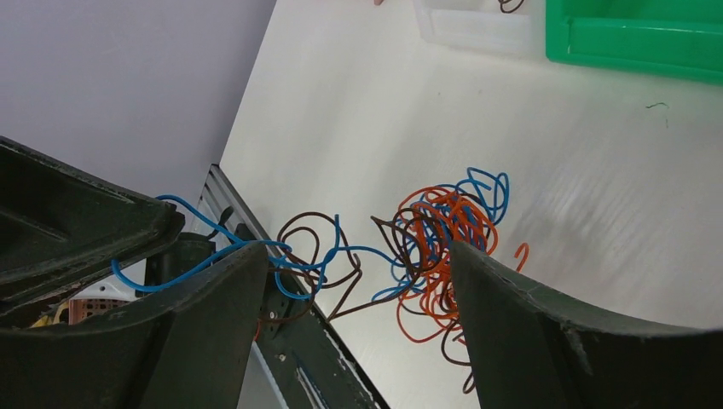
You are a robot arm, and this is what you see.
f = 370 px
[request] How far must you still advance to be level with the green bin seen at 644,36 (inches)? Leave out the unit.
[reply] 4.4
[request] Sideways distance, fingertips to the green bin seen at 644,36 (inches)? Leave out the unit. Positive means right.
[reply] +6.0
